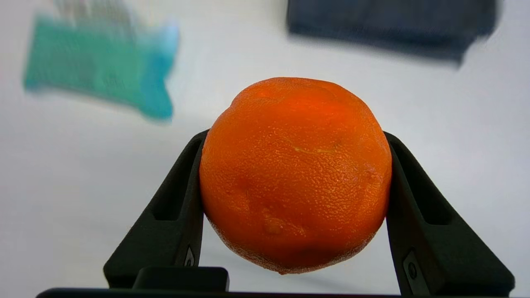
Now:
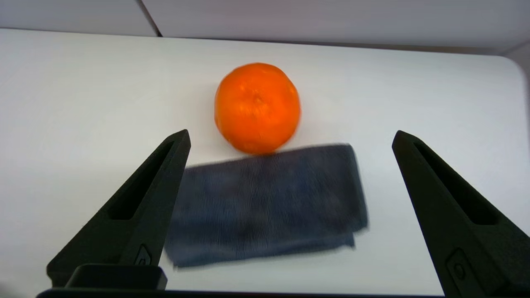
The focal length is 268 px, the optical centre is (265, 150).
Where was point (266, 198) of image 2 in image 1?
out of view
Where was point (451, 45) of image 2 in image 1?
out of view
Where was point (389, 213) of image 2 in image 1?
[482, 54]
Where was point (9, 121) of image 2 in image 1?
out of view
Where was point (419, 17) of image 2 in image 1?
out of view
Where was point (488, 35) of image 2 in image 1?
out of view
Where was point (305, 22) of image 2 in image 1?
out of view
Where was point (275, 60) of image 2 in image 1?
out of view
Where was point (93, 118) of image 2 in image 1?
out of view
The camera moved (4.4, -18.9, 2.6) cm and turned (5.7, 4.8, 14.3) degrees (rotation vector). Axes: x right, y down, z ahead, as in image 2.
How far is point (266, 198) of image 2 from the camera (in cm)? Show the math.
Match in image 1: out of view, so can't triangulate
Depth by eye ≈ 24.5 cm
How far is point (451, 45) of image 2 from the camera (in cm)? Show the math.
Match in image 1: out of view, so can't triangulate
Depth by eye ≈ 31.4 cm
